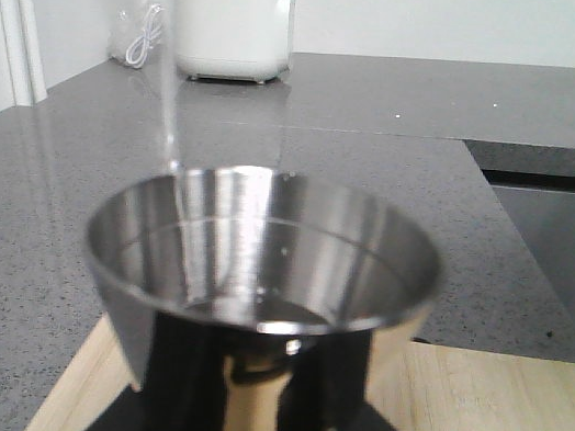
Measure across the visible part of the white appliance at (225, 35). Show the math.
Physical span ≈ 20.1 cm
Edges: (175, 35), (291, 35)
Apparent span = 291 − 175 = 116 px
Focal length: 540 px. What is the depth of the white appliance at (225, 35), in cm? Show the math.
Depth = focal length × physical span / apparent span = 540 × 20.1 / 116 = 93.6 cm
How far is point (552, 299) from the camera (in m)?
0.388
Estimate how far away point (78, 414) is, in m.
0.258
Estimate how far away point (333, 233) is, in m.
0.088
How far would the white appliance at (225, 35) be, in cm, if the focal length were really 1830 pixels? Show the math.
Depth = focal length × physical span / apparent span = 1830 × 20.1 / 116 = 317.1 cm
